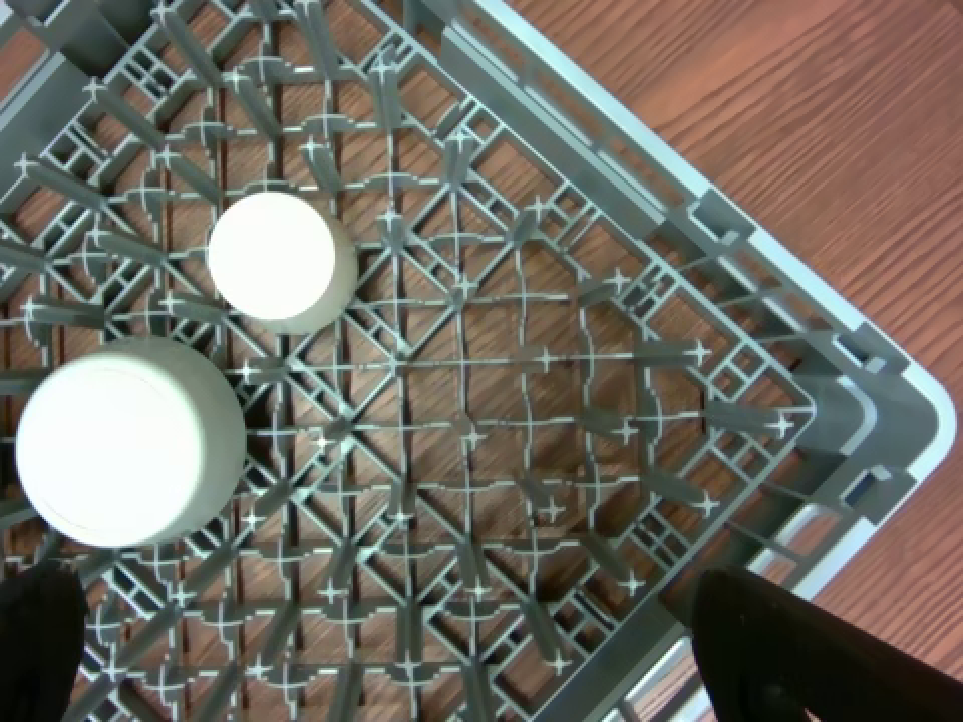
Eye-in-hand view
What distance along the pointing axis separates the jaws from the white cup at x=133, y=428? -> 211 millimeters
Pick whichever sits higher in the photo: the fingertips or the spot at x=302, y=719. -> the fingertips
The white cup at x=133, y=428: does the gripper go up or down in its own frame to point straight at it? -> down
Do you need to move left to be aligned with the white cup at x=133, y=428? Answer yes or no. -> yes
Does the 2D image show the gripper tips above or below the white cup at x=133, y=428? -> below
